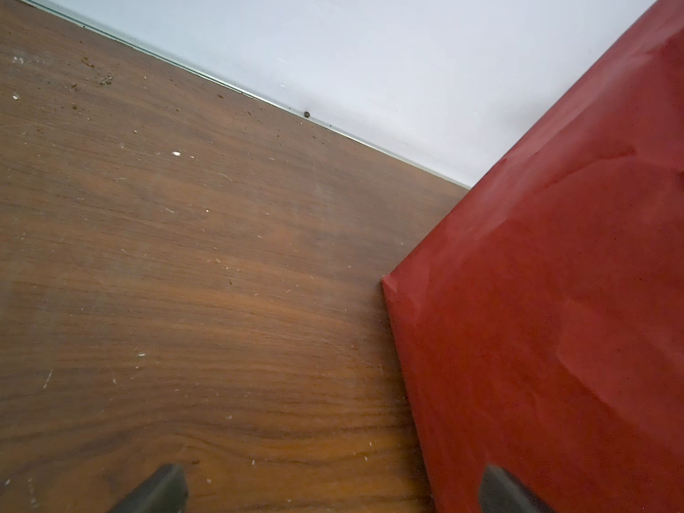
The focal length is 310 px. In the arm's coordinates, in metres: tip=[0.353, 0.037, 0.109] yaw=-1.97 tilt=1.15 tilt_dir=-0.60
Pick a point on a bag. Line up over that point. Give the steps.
Bag: pixel (601, 333)
Where the gripper would land: (258, 490)
Gap right in the picture ≈ 0.103 m
Gap up in the picture ≈ 0.044 m
Picture right, in the arm's axes = (cos(yaw), sin(yaw)) = (cos(-1.97), sin(-1.97)) = (-0.389, -0.921)
Picture up, in the arm's axes = (-sin(yaw), cos(yaw)) = (0.921, -0.389)
Move = gap right * picture right + gap up * picture up = 0.103 * (-0.389, -0.921) + 0.044 * (0.921, -0.389) = (0.000, -0.112) m
Goal = tip + move = (0.353, 0.037) + (0.000, -0.112) = (0.353, -0.075) m
Distance to move = sqrt(0.000^2 + (-0.112)^2) = 0.112 m
Lined up before the move (within 0.02 m)? 0.112 >= 0.02, so no
